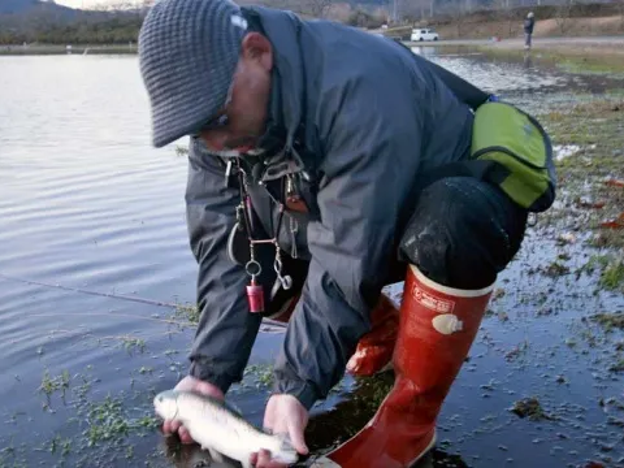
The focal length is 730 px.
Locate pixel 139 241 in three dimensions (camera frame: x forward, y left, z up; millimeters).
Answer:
(6639, 1574, -65)

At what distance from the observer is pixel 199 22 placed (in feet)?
7.24

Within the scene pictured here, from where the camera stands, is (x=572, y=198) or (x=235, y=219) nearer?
(x=235, y=219)

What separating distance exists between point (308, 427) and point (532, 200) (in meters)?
1.35

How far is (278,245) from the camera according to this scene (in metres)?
3.19

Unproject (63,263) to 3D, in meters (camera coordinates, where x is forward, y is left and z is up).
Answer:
(6.13, 2.11, -0.25)

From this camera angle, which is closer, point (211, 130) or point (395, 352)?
point (211, 130)

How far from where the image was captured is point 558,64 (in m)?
30.9

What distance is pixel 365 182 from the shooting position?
2493 millimetres

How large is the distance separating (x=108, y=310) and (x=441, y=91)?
2.97 meters

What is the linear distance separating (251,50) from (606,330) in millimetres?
2539

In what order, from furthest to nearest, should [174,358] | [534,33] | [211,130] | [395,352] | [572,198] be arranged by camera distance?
[534,33]
[572,198]
[174,358]
[395,352]
[211,130]

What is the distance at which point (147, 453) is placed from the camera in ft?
10.0

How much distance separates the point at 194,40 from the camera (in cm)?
218

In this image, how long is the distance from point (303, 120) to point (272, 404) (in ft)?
3.50

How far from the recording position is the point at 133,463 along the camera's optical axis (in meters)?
2.99

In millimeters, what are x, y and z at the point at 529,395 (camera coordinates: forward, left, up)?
(3306, -974, -724)

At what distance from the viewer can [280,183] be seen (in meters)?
2.87

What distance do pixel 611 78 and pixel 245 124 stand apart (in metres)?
22.2

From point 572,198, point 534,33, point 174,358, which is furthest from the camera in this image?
point 534,33

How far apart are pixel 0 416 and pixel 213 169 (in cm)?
158

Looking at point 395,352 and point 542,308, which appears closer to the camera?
point 395,352

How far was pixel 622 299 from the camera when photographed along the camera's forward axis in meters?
4.22
